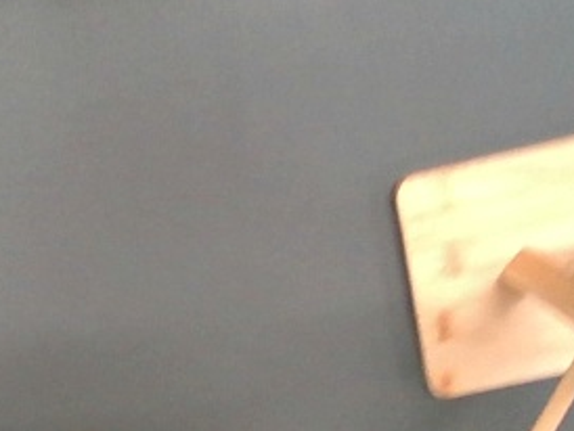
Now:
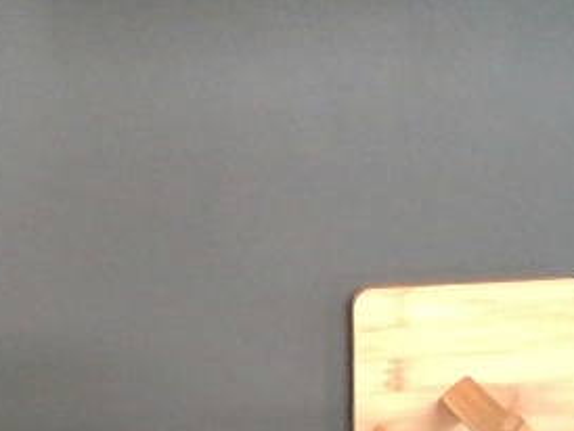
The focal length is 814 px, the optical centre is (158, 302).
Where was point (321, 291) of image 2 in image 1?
[362, 189]
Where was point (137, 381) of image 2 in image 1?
[194, 311]
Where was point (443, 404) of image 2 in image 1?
[505, 280]
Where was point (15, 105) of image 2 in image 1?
[26, 60]
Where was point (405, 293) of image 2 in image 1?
[447, 175]
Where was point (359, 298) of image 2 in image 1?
[401, 189]
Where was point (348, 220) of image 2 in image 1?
[378, 112]
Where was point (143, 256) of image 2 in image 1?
[179, 186]
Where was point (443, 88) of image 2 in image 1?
out of view
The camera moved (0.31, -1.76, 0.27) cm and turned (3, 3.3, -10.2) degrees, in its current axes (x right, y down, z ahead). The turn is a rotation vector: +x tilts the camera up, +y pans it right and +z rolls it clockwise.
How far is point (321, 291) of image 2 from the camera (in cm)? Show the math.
Match in image 1: (362, 189)
Lens distortion: small
With the camera's turn undone = (362, 189) rotated by (-3, -3.3, 10.2) degrees = (325, 266)
Disparity in y = 266 - 291 = -25 px
Pixels from centre = 266 - 302 = -36 px
Depth = (focal length * move down - pixels from centre * move ahead) / disparity = (814 * (-1.76) - (-36) * 0.27) / (-25) = (-1432.64 - (-9.72)) / (-25) = -1422.92 / (-25) = 56.9 cm
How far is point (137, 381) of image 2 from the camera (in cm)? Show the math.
Match in image 1: (194, 311)
Lens distortion: small
With the camera's turn undone = (194, 311) rotated by (-3, -3.3, 10.2) degrees = (141, 356)
Disparity in y = 356 - 381 = -25 px
Pixels from centre = 356 - 302 = 54 px
Depth = (focal length * move down - pixels from centre * move ahead) / disparity = (814 * (-1.76) - 54 * 0.27) / (-25) = (-1432.64 - 14.58) / (-25) = -1447.22 / (-25) = 57.9 cm
